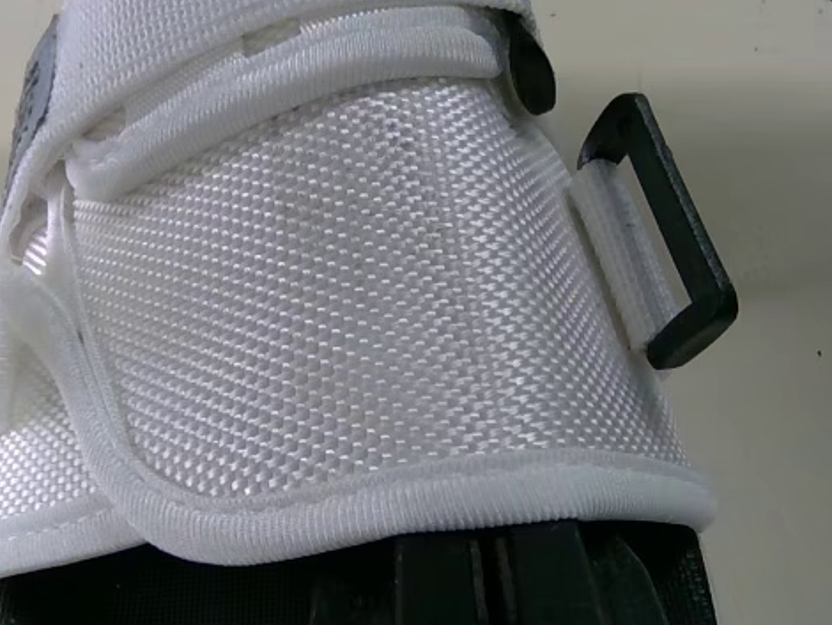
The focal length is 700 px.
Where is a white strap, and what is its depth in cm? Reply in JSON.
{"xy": [599, 192], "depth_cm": 9.3}
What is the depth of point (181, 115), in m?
0.087
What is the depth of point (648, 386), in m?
0.088
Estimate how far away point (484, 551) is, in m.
0.065
